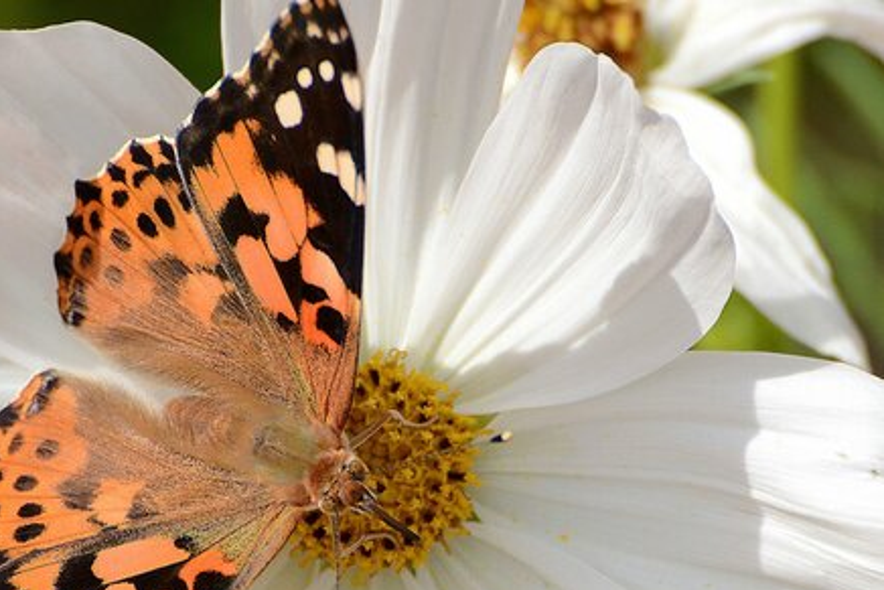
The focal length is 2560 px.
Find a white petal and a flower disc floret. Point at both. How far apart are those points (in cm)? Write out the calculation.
White petal: pixel (572, 244), depth ≈ 16.7 cm
Flower disc floret: pixel (400, 471), depth ≈ 17.3 cm
Offset across the image ≈ 1.9 cm
Depth offset = 17.3 − 16.7 = 0.6 cm
Distance = √(offset across the image² + depth offset²) = √(1.9² + 0.6²) = 2.0 cm
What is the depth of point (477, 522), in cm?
17.7
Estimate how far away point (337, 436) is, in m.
0.169
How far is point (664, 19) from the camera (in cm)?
19.7
